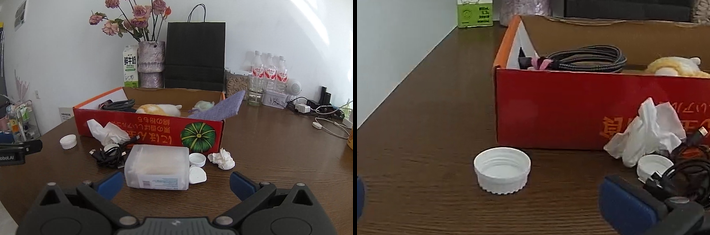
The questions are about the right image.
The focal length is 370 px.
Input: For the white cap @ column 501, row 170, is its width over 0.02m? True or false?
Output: true
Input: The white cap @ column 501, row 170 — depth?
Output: 264mm
